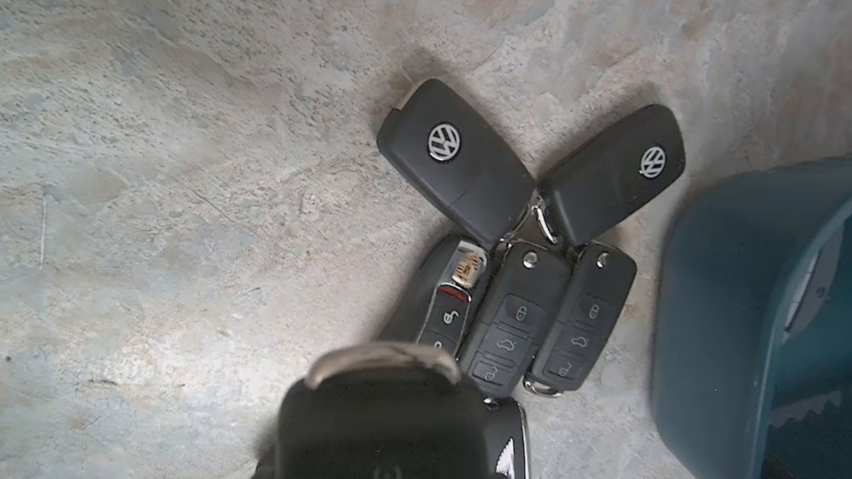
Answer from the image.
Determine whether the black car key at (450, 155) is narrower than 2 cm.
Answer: No.
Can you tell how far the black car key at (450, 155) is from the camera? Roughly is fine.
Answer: Maybe 7 in.
